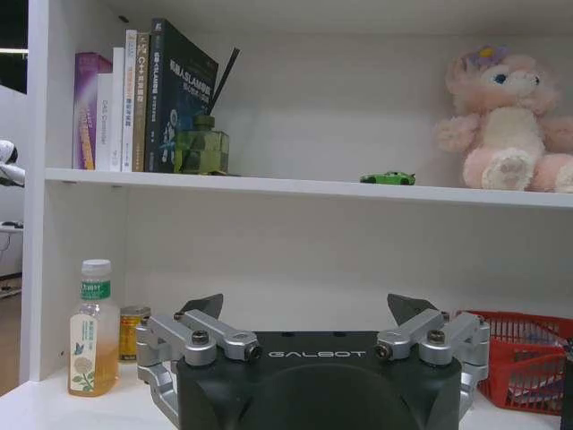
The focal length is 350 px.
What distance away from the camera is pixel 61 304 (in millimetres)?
601

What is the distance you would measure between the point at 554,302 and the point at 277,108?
692mm

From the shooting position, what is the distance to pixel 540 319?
27.43 inches

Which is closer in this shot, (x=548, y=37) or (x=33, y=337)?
(x=33, y=337)

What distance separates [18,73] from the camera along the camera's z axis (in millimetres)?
3920

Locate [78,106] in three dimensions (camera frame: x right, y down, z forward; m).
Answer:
(-0.362, -0.195, 0.599)

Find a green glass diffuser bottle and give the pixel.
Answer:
(201, 147)

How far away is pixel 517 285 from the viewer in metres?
0.71

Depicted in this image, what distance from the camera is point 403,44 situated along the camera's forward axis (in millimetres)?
712

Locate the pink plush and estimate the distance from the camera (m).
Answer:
(506, 121), 0.582 m

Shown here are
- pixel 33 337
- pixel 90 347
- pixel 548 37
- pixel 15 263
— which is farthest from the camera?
pixel 15 263

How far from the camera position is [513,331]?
0.70 m

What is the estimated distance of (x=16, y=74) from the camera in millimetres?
3916

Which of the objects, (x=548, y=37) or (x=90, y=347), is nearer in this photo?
(x=90, y=347)

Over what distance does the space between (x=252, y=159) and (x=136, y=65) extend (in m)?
0.28

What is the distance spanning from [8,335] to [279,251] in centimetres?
271.2

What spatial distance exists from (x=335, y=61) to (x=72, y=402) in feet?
2.49

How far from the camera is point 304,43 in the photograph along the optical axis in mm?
731

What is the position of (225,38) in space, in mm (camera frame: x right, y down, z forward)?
(-137, -388, 748)
